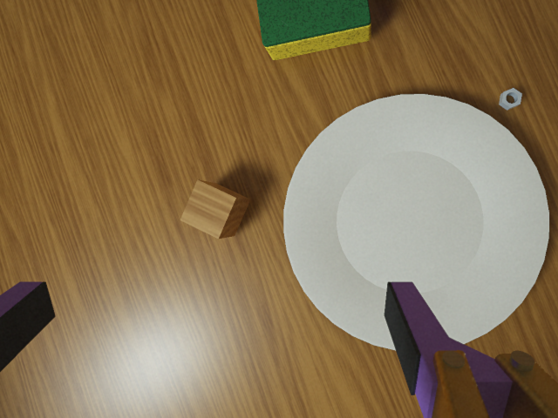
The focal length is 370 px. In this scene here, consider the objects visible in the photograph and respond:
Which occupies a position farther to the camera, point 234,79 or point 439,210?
point 234,79

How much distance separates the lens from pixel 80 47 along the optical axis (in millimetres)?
439

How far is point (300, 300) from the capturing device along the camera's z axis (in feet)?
1.23

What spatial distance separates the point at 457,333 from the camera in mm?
324

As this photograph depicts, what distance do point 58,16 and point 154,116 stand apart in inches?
6.62

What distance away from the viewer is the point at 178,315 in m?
0.41

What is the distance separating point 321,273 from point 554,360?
0.23 m

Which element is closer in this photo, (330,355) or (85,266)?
(330,355)

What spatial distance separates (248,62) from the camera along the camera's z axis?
1.282 ft

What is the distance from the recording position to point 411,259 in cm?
34.5

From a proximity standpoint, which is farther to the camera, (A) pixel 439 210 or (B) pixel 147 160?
(B) pixel 147 160

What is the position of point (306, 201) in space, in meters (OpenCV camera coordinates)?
(0.027, -0.007, 0.361)

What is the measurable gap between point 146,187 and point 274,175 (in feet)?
0.47

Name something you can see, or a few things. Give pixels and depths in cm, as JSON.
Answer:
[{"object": "plate", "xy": [416, 216], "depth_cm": 34.4}, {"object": "block", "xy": [214, 209], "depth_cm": 35.3}, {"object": "sponge", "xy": [311, 25], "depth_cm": 33.7}, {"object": "nut", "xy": [512, 93], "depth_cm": 32.4}]

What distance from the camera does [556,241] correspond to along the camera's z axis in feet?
1.04

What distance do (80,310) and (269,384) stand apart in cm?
22.9

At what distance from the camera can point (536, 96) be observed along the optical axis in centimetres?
32.3

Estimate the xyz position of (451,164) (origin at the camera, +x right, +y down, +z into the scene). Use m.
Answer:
(0.163, -0.043, 0.337)
